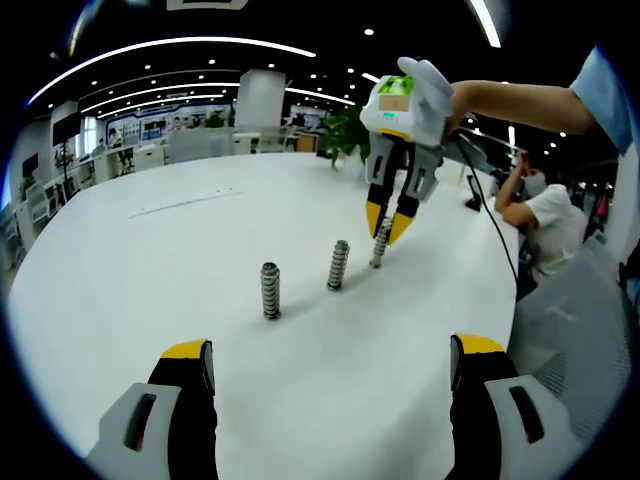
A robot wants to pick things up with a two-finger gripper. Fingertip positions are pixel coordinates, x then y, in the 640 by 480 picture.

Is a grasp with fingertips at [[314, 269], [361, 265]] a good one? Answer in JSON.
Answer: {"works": true}

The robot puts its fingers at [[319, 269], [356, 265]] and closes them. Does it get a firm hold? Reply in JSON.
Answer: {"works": true}

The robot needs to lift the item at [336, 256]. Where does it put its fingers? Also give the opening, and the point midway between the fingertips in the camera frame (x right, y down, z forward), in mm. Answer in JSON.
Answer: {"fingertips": [[330, 252], [348, 284]], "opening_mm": 56, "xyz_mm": [11, 26, 228]}

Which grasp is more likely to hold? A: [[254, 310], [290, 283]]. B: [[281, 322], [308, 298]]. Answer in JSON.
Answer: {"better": "A", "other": "misses"}

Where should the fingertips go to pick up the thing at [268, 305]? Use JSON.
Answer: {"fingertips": [[251, 294], [291, 293]]}

